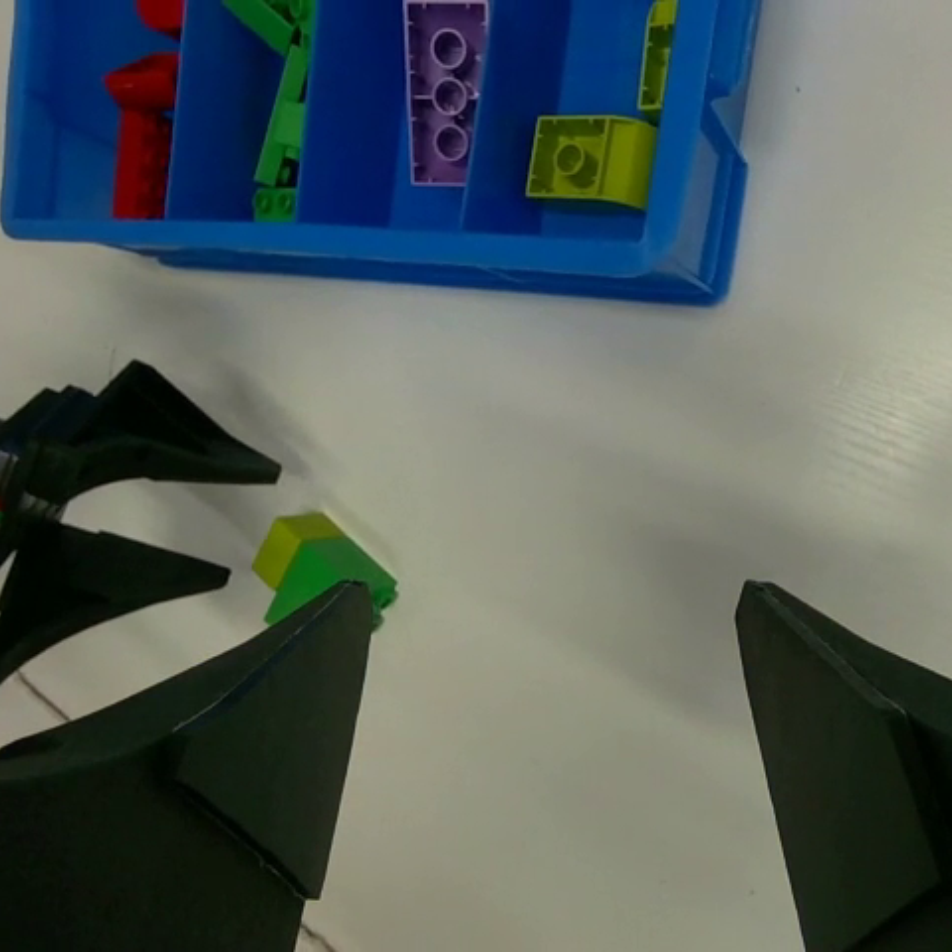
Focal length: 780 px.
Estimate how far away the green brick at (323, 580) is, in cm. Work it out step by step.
Actual size ≈ 5.3 cm
Edges: (282, 580), (395, 580)
Apparent size = 395 − 282 = 113 px
Distance from the camera = focal length × actual size / apparent size = 780 × 5.3 / 113 = 36.6 cm
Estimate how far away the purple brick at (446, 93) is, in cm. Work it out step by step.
Actual size ≈ 2.7 cm
Edges: (409, 93), (478, 93)
Apparent size = 478 − 409 = 69 px
Distance from the camera = focal length × actual size / apparent size = 780 × 2.7 / 69 = 30.5 cm
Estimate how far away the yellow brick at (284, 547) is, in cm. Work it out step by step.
Actual size ≈ 4.1 cm
Edges: (257, 571), (323, 515)
Apparent size = √((323 − 257)² + (571 − 515)²) = 87 px
Distance from the camera = focal length × actual size / apparent size = 780 × 4.1 / 87 = 36.8 cm
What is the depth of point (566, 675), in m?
0.337
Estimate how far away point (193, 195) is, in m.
0.361
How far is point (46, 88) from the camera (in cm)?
37.2
